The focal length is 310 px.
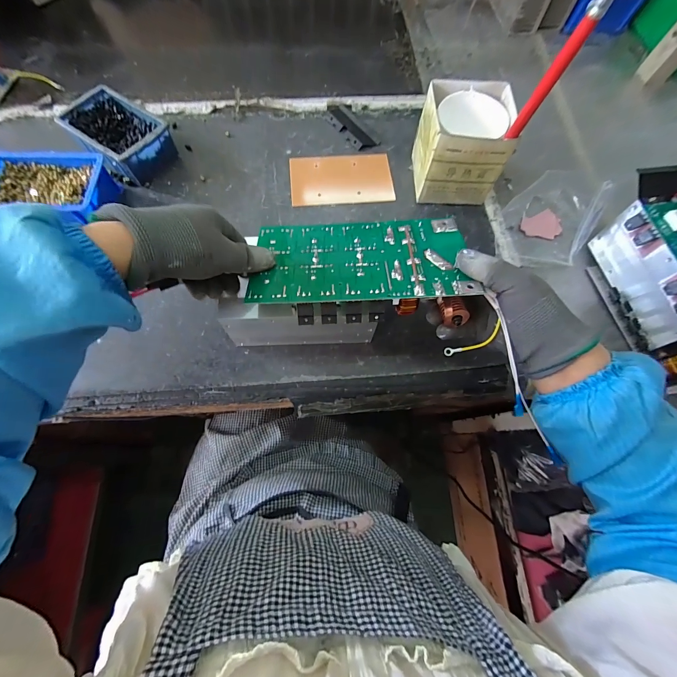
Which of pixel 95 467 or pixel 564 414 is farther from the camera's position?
pixel 95 467

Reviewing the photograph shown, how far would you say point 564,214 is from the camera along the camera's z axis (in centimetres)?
48.2

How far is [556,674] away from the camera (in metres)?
0.18

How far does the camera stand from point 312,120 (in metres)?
0.54

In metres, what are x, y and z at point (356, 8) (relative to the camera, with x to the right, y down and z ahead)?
(0.045, -0.829, 0.767)

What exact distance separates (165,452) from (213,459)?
752 mm

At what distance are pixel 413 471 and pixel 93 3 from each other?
1.54m

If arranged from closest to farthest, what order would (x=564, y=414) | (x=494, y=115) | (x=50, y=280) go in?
(x=50, y=280), (x=564, y=414), (x=494, y=115)

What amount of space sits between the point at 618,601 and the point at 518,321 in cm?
21.3

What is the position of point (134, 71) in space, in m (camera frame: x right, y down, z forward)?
(-0.384, -0.504, 0.576)

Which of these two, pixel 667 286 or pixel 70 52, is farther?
pixel 70 52

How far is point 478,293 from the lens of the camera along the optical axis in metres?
0.28

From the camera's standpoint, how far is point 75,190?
16.24 inches

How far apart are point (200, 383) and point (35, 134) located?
0.56 metres

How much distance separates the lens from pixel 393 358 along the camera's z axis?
0.39m

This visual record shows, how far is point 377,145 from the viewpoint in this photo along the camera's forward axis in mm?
529

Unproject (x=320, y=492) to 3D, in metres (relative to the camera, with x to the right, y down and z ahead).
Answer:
(-0.022, 0.192, 0.380)

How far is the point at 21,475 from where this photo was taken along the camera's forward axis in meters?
0.22

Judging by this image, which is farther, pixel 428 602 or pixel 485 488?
pixel 485 488

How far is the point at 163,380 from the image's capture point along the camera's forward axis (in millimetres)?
365

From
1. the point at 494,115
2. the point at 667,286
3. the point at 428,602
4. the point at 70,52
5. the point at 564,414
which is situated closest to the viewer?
the point at 428,602

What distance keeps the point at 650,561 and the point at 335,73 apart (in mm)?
814

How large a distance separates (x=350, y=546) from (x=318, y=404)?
0.16 m
